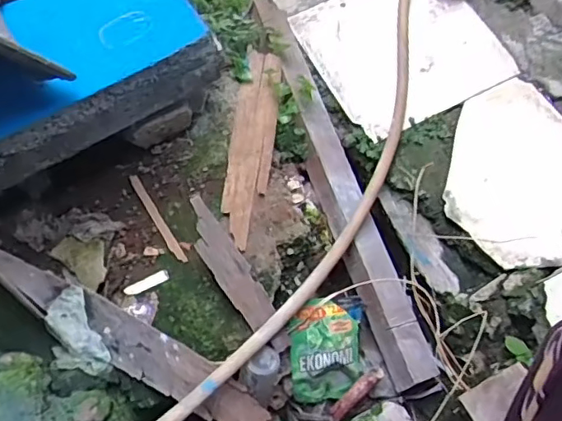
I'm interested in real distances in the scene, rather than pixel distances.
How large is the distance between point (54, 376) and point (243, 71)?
0.501 meters

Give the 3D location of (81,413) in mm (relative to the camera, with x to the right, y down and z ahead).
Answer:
(-233, 236, 644)

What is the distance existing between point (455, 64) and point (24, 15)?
640 mm

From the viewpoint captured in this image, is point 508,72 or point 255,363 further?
point 508,72

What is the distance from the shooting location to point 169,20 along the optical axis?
70.5cm

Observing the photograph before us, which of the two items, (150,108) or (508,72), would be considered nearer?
(150,108)

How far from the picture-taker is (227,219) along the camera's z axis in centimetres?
75.2

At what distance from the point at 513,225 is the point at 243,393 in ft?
1.811

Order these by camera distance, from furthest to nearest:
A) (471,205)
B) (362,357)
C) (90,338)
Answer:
(471,205) → (362,357) → (90,338)

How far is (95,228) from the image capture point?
0.754 m

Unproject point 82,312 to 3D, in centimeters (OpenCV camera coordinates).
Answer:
(-25.0, 12.8, 69.7)

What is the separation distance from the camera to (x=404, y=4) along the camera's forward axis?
3.066ft

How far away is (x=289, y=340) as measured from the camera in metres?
0.735

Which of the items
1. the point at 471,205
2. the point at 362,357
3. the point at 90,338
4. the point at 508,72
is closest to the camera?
the point at 90,338

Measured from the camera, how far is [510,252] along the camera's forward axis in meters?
0.728

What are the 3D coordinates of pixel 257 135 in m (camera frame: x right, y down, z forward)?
(-0.033, -0.110, 0.798)

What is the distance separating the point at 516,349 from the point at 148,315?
1.562 feet

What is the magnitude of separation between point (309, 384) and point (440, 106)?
1.535 feet

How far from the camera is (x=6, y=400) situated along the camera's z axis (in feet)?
2.000

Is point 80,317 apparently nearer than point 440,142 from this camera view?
Yes

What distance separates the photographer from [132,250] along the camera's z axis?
747 mm

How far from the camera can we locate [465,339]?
721 millimetres

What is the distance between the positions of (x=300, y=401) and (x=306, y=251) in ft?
0.719
